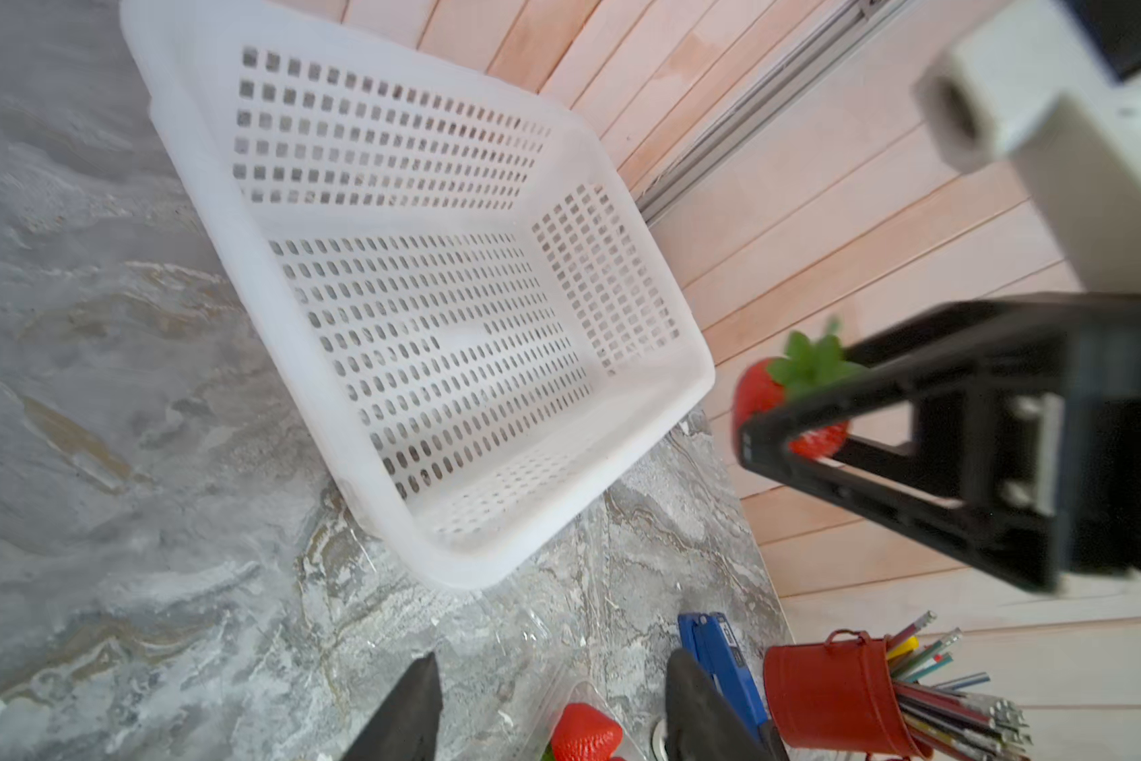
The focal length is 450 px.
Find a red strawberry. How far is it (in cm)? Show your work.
Pixel: (587, 734)
Endpoints: (556, 726), (608, 759)
Size in pixels = sqrt((608 - 556)^2 + (759 - 726)^2) = 62 px
True size ≈ 3.4 cm
Depth = focal length * true size / size in pixels = 450 * 3.4 / 62 = 24.7 cm
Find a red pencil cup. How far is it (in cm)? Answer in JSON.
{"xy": [830, 695], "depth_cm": 42.7}
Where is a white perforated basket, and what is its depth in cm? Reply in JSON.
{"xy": [448, 271], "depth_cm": 37.1}
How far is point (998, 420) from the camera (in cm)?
11.1
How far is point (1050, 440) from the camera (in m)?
0.104
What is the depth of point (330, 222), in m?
0.312
